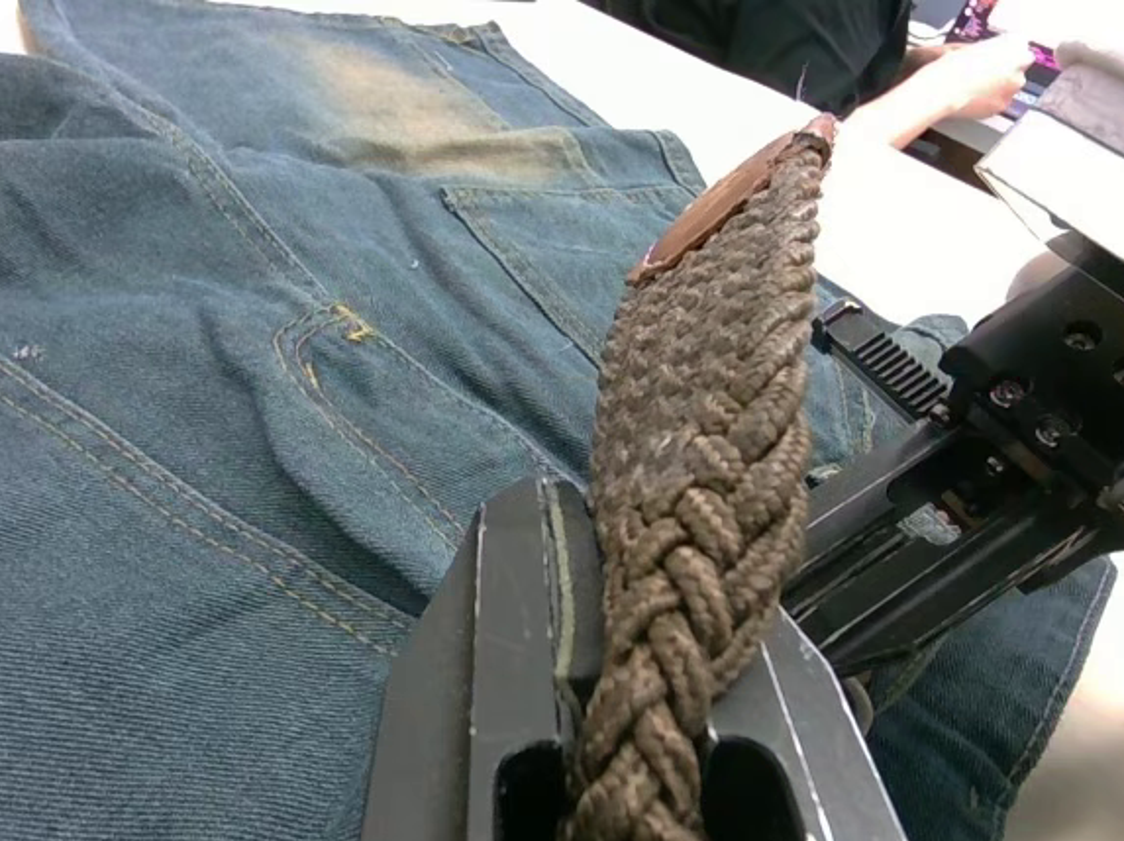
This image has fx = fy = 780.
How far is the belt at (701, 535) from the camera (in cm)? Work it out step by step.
Physical size ≈ 1.8 cm
Edge pixels: (594, 526), (803, 544)
Size in the image = sqrt((803 - 594)^2 + (544 - 526)^2) = 210 px
Depth = focal length * physical size / size in the image = 780 * 1.8 / 210 = 6.7 cm
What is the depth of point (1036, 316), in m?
0.133
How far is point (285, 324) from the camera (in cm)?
24.6
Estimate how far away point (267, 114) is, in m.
0.378
